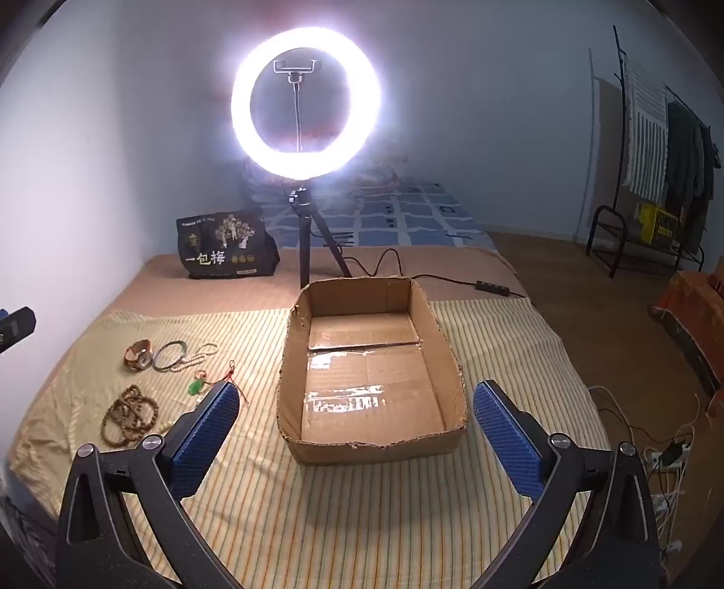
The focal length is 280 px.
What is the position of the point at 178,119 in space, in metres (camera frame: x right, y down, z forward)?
(-0.623, -0.638, 0.672)

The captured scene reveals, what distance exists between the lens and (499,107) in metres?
1.23

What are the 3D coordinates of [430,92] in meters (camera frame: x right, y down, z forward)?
(0.432, -1.222, 1.252)

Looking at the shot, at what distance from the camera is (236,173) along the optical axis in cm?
113.2

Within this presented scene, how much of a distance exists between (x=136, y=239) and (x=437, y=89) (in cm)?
166.3

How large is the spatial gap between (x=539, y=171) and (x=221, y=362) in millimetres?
1994

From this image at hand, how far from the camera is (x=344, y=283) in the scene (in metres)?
0.42

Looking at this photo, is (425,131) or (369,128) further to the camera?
(425,131)

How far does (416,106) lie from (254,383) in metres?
1.66

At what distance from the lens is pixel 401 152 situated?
1077mm

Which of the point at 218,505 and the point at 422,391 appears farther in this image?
the point at 422,391

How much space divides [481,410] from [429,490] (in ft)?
0.59

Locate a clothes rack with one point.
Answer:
(655, 149)

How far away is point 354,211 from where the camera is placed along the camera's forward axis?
3.302ft

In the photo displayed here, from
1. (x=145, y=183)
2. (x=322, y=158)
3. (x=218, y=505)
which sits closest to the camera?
(x=218, y=505)

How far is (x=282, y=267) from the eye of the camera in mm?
614

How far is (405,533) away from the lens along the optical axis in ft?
0.59

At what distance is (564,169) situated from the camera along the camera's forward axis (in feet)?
4.43

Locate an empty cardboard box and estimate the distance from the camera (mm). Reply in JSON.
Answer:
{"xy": [372, 362], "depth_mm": 357}
